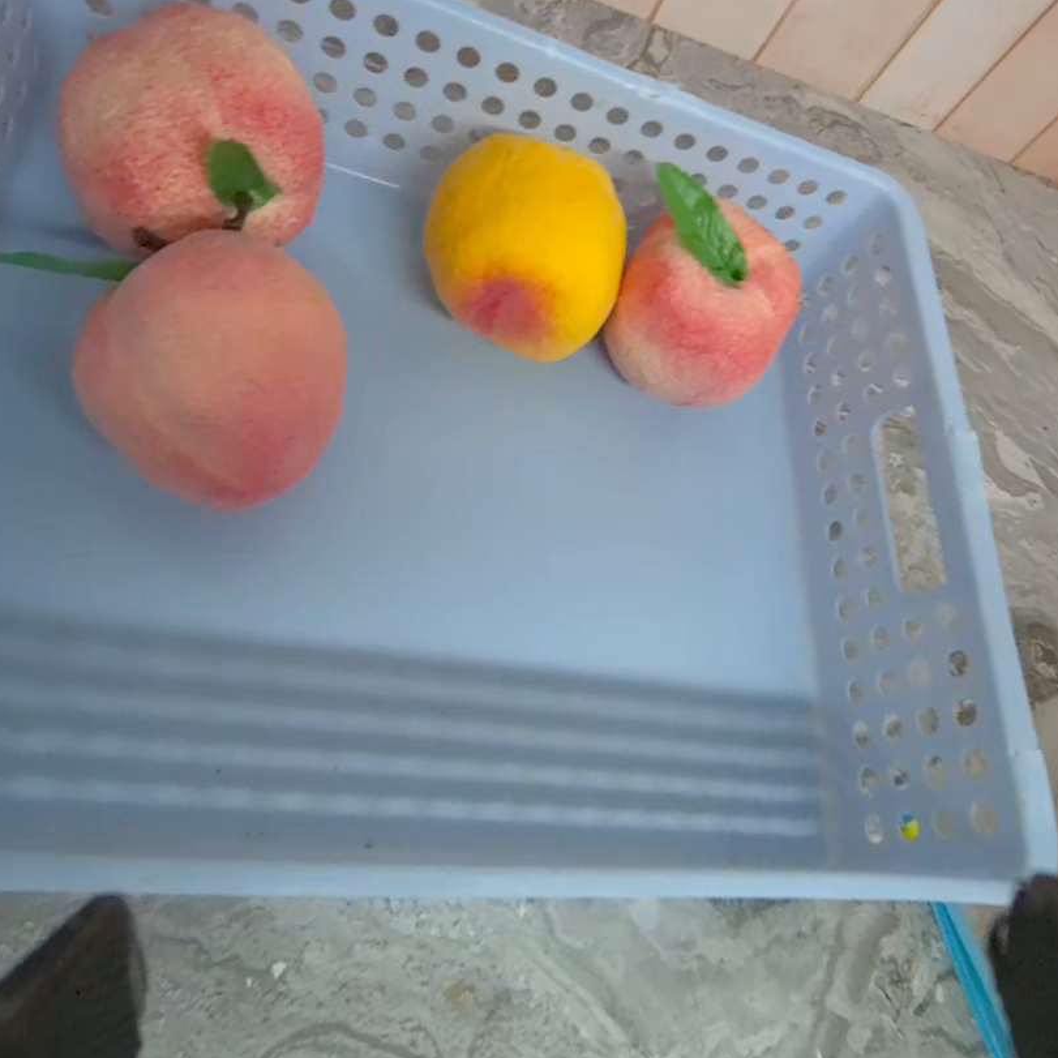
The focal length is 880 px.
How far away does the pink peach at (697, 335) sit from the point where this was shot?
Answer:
Roughly 31.6 cm.
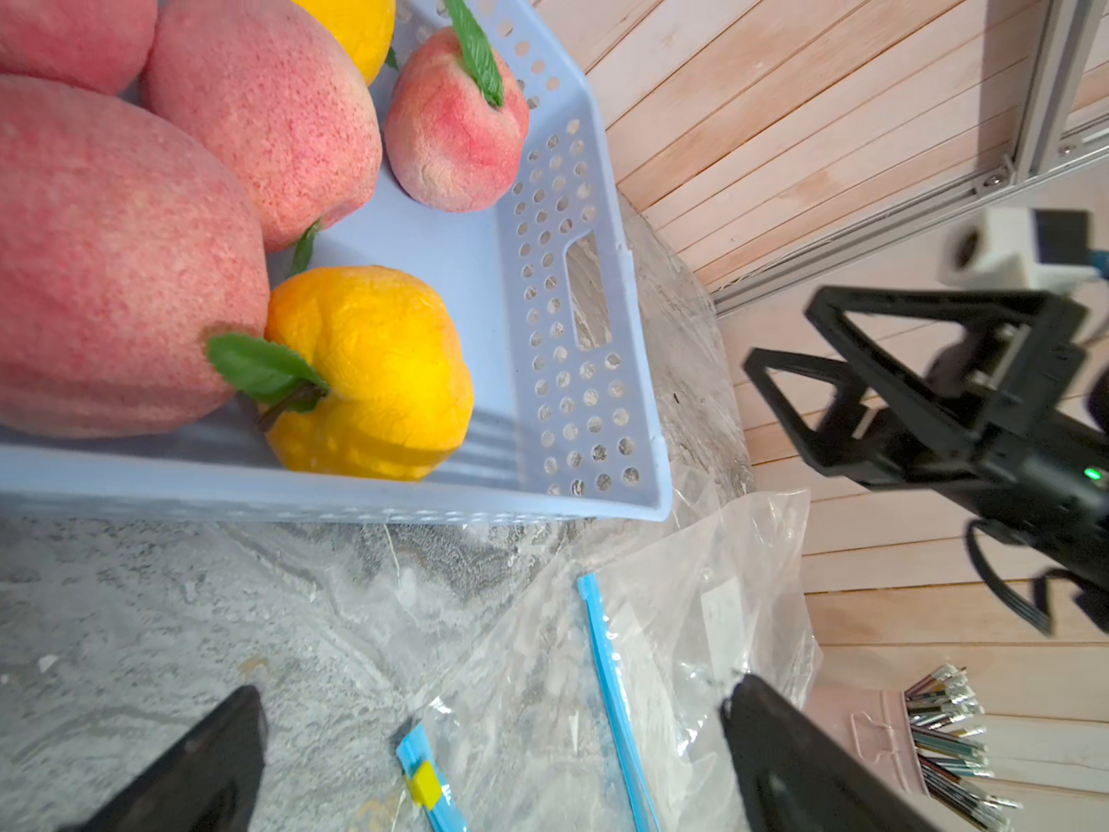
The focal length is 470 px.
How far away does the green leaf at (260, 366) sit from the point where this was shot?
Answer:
Roughly 12.2 cm.
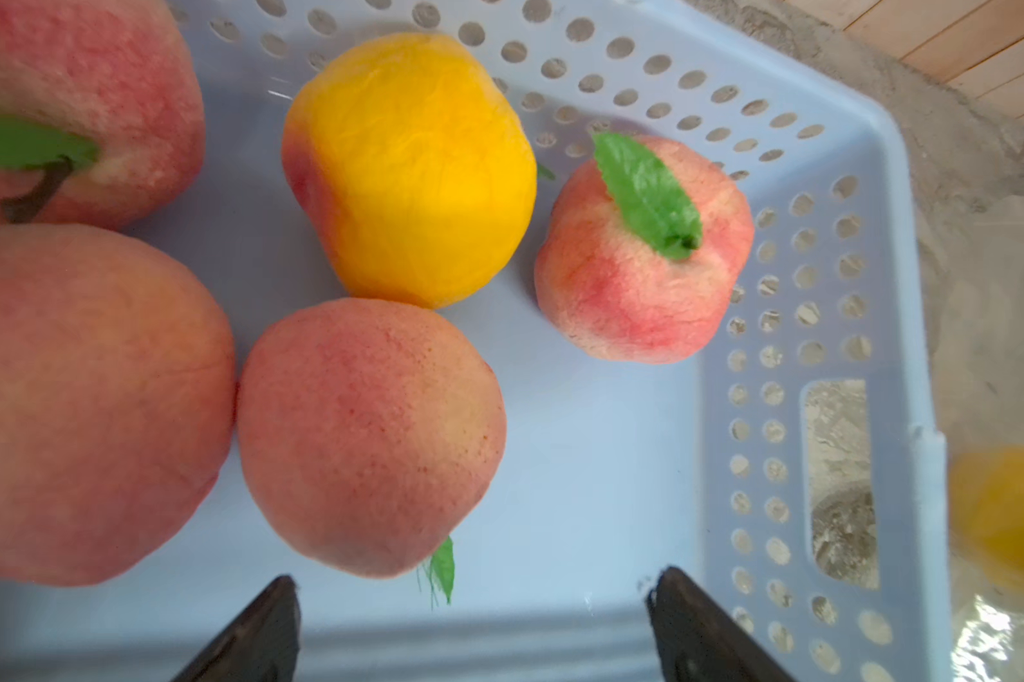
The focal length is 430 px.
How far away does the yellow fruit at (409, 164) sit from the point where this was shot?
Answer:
Roughly 10.0 cm.
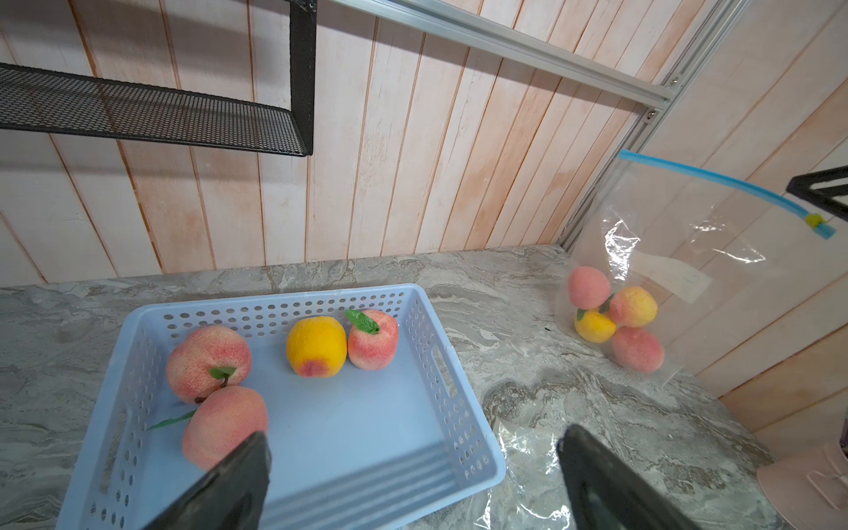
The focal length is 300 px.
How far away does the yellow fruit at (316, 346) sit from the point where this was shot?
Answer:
Roughly 35.3 cm.
